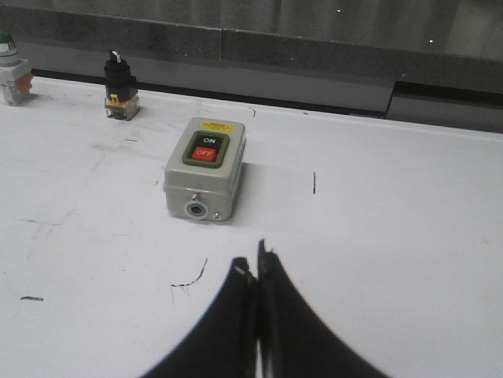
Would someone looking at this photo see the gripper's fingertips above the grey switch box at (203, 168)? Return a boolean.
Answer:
False
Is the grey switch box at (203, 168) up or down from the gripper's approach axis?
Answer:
Down
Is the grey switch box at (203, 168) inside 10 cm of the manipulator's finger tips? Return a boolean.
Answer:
False
